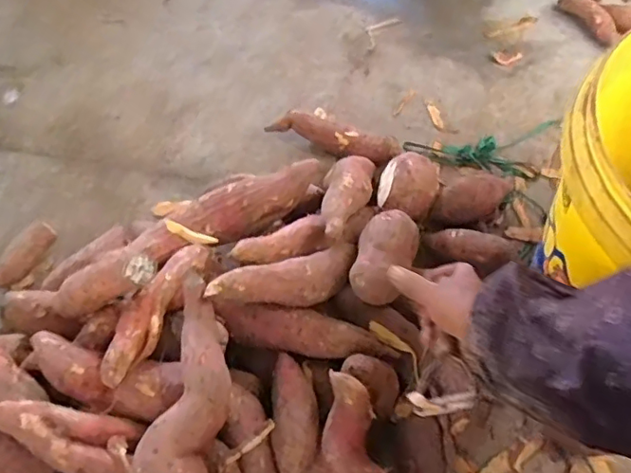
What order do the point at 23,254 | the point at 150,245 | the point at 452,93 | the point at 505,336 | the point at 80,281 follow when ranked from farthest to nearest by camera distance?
the point at 452,93 → the point at 23,254 → the point at 150,245 → the point at 80,281 → the point at 505,336

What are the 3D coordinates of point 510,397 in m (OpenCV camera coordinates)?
(0.161, 0.133, 0.463)

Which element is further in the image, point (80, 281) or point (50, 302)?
point (50, 302)

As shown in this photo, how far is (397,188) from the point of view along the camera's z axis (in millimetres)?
712

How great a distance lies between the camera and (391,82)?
911mm

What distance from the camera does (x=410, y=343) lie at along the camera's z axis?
632 mm

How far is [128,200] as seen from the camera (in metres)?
0.85

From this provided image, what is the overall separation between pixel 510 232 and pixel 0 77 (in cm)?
89.1

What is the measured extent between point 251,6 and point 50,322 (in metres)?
0.66

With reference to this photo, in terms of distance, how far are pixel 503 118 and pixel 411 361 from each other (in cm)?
45.0

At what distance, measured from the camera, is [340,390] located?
1.776ft

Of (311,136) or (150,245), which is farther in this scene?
(311,136)

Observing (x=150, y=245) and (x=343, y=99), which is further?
(x=343, y=99)

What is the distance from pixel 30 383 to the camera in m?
0.63

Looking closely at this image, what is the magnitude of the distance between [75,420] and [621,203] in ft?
1.64

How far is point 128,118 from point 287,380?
21.33 inches

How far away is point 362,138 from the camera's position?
2.666ft

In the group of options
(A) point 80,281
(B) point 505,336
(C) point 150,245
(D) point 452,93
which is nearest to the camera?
(B) point 505,336

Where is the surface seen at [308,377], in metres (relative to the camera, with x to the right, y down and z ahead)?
(-0.007, 0.154, 0.622)

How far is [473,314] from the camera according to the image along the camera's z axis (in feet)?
1.50

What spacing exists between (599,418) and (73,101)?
2.994 feet

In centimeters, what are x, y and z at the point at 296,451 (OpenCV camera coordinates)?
(-1.8, 21.1, 56.3)

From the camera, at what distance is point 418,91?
895 millimetres
